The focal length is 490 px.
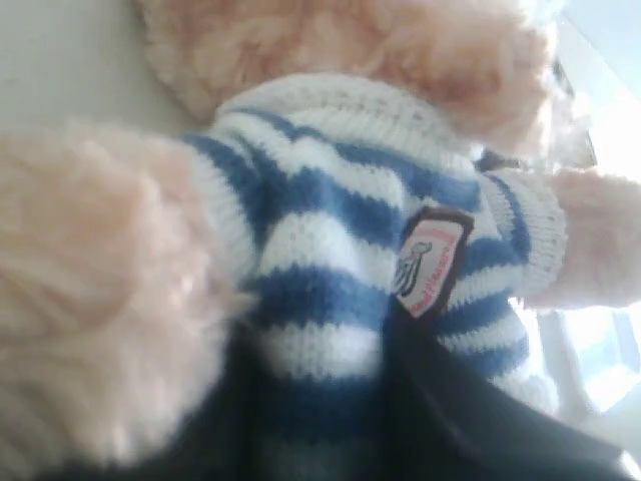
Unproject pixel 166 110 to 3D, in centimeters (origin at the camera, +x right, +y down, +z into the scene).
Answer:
(-4.8, -3.4, 15.7)

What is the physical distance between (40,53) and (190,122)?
45 millimetres

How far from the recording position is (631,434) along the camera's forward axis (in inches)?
16.19

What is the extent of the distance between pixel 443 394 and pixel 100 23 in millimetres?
139

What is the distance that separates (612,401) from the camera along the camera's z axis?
39.4 centimetres

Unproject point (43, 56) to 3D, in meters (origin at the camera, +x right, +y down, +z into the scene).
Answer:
(-0.073, -0.043, 0.132)

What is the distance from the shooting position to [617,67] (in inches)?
32.44

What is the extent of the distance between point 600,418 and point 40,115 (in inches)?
16.04

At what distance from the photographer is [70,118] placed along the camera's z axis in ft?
0.44

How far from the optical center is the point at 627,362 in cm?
44.8

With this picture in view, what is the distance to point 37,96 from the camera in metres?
0.13

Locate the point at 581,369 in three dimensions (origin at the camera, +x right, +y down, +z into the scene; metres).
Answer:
(0.192, 0.110, 0.364)

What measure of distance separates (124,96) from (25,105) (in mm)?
28

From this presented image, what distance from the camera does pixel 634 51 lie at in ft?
2.62

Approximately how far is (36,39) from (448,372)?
0.429ft

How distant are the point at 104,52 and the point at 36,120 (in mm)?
31

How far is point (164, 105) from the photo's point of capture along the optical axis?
0.514 ft

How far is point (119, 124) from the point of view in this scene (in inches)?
5.67
